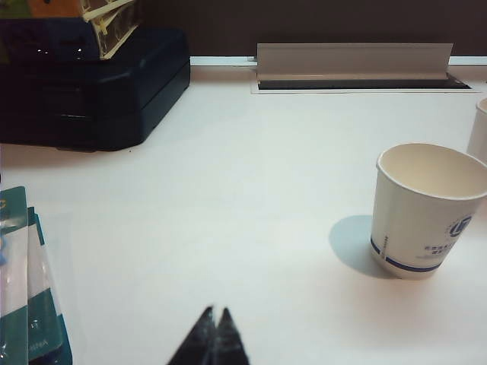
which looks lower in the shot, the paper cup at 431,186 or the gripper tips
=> The gripper tips are lower in the shot.
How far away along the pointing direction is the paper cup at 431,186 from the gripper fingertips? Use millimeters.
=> It's 177 millimeters.
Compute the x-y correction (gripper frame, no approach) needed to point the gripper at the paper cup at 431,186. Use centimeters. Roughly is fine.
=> Move 15 centimeters right and 6 centimeters down.
